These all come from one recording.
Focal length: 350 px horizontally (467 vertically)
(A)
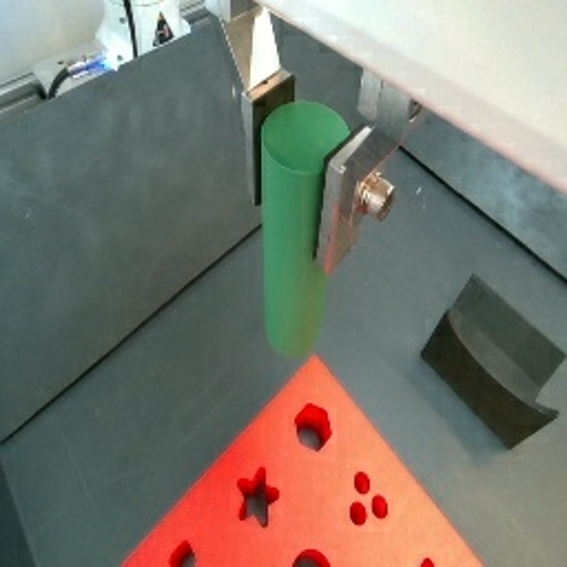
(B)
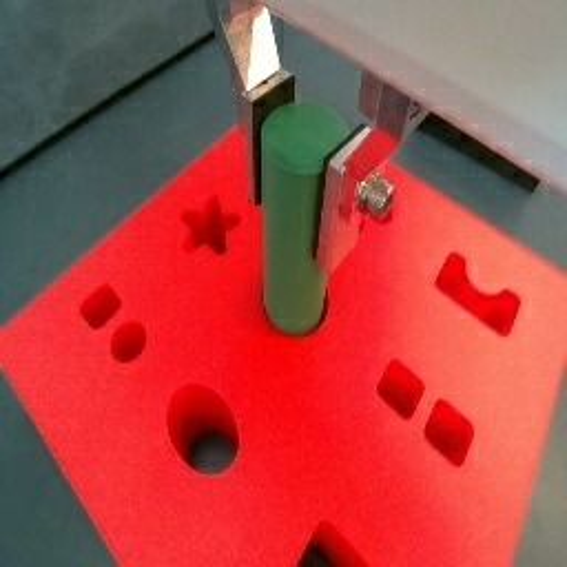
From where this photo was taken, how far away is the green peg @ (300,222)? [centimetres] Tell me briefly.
Roughly 13 centimeters from the viewpoint.
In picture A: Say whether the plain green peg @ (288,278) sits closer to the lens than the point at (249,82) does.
No
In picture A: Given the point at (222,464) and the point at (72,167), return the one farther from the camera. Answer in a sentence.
The more distant is the point at (72,167).
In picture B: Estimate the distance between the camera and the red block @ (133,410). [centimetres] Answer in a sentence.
The camera is 16 centimeters from the red block @ (133,410).
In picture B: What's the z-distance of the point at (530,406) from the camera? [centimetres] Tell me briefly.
Estimated at 16 centimeters.
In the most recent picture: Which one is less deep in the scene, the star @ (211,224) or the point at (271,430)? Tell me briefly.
the point at (271,430)
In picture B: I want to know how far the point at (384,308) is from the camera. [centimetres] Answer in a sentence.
It's roughly 18 centimeters from the lens.
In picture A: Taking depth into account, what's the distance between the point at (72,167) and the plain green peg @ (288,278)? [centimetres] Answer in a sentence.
They're about 33 centimeters apart.
